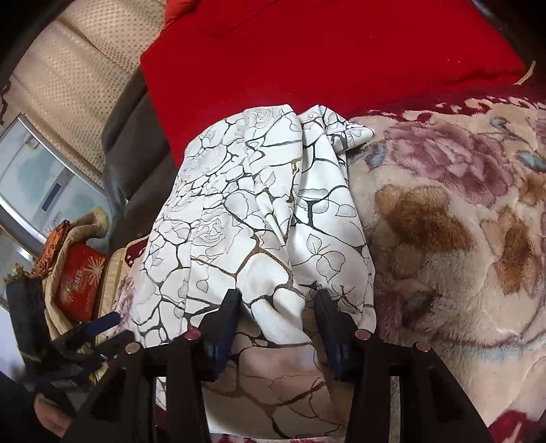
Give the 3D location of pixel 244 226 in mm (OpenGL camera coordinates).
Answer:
(-20, 7, -130)

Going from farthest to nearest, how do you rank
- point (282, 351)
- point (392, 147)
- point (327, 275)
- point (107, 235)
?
point (107, 235), point (392, 147), point (327, 275), point (282, 351)

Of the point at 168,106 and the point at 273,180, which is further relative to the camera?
the point at 168,106

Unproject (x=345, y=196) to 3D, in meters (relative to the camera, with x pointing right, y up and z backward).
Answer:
(0.046, 0.028, -0.132)

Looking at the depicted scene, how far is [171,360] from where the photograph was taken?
0.058 meters

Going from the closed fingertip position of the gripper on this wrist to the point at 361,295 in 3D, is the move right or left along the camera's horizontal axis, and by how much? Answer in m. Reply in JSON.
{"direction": "right", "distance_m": 0.047}

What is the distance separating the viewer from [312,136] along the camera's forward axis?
0.154m

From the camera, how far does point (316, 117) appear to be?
0.547 ft

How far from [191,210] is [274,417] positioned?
0.525 feet

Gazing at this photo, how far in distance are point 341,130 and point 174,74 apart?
1.505 ft

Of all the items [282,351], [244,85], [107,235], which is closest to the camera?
[282,351]

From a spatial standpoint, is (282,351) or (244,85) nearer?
(282,351)

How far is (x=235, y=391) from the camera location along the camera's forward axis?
0.078m

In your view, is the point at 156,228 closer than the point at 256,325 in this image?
No

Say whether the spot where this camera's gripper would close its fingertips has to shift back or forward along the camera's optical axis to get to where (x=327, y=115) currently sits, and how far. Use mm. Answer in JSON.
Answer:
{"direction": "forward", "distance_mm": 47}

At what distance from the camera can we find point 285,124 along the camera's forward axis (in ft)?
0.500

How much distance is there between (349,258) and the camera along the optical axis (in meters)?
0.116

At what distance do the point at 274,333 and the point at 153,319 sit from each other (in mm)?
87

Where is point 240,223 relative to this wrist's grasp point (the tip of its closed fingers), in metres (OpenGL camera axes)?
(-0.024, 0.046, -0.004)

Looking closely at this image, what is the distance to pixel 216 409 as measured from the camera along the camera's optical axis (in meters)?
0.071

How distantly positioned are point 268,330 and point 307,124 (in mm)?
159

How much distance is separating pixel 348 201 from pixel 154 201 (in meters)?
0.610

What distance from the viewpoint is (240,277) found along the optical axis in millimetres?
110

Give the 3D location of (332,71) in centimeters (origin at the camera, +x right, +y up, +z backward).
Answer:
(9.5, 28.2, -25.9)

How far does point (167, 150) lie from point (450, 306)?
65.7 cm

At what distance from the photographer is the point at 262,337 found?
96 mm

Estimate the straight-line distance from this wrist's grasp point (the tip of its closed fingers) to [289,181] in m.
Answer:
0.075
